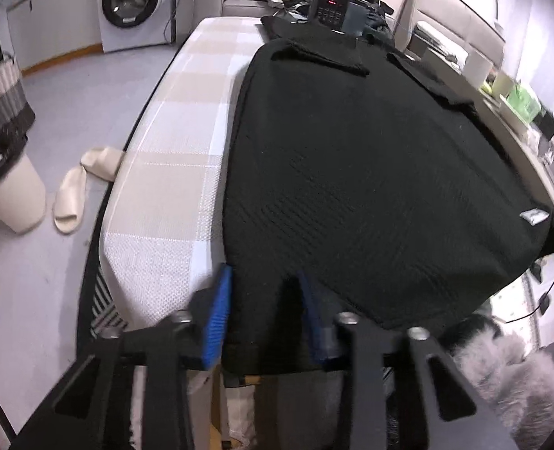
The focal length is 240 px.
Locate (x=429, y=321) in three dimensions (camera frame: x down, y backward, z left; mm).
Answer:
(70, -137, -109)

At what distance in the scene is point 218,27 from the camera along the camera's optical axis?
402 millimetres

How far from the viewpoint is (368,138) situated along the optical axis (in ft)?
0.755

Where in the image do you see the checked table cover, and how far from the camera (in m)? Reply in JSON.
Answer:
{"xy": [177, 167], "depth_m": 0.172}

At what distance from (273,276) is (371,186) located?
0.380ft

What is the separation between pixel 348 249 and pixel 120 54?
2217mm

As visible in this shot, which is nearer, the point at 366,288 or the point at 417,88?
the point at 366,288

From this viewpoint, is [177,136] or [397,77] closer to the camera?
[177,136]

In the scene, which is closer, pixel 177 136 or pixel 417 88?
pixel 177 136

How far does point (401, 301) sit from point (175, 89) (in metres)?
0.301

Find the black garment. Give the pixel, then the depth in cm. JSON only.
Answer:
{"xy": [369, 167], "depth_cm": 20.4}

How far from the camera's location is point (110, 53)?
50.37 inches

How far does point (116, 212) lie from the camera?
0.465ft

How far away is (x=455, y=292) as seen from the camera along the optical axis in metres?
0.149

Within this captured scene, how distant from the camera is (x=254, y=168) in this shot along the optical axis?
0.585 ft

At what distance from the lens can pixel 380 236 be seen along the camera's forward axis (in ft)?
0.545

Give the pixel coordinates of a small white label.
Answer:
(533, 216)

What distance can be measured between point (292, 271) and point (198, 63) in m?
0.309

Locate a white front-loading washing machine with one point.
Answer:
(132, 1)

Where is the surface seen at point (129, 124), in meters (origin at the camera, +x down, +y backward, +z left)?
(-0.449, -0.871, 0.665)

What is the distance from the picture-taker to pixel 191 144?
18.7 centimetres
